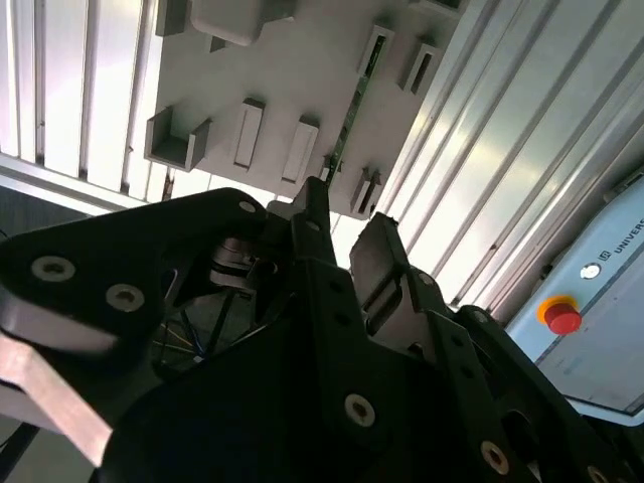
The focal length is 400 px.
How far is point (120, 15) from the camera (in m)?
0.303
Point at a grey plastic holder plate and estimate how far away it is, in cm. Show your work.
Pixel: (298, 70)
Opposite edges: (163, 42), (413, 118)
Size in the image = sqrt((413 - 163)^2 + (118 - 42)^2) = 261 px
Real size: about 20.5 cm
Distance from the camera = focal length * real size / size in the image = 400 * 20.5 / 261 = 31.4 cm
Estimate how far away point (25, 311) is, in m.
0.061
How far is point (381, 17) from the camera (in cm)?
28.8
